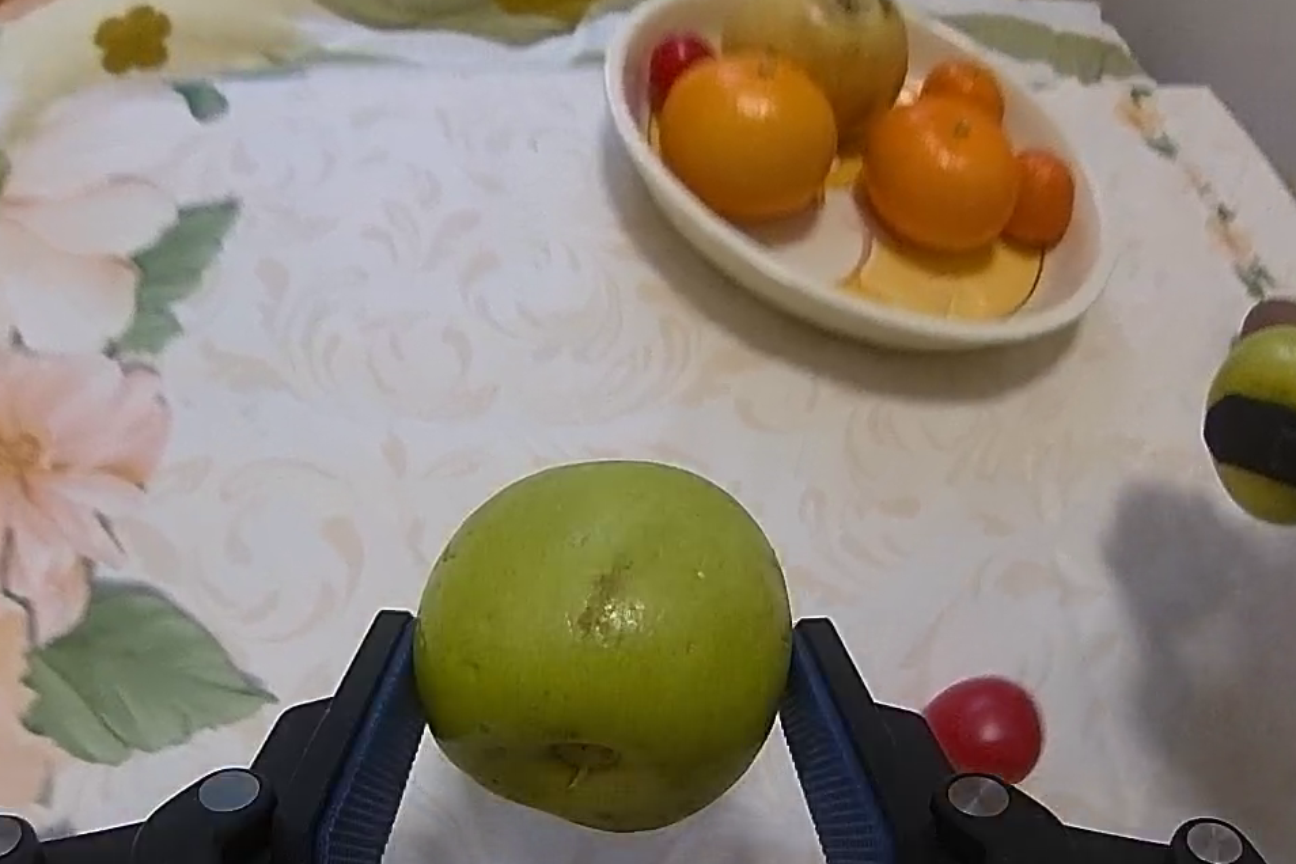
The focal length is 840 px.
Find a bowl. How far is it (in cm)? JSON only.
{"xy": [842, 241], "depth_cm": 28.3}
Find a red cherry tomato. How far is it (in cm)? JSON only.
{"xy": [986, 726], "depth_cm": 17.9}
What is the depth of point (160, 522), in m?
0.20
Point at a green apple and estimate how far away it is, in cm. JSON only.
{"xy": [601, 621], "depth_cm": 9.6}
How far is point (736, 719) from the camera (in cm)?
10.1
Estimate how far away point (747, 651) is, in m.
0.10
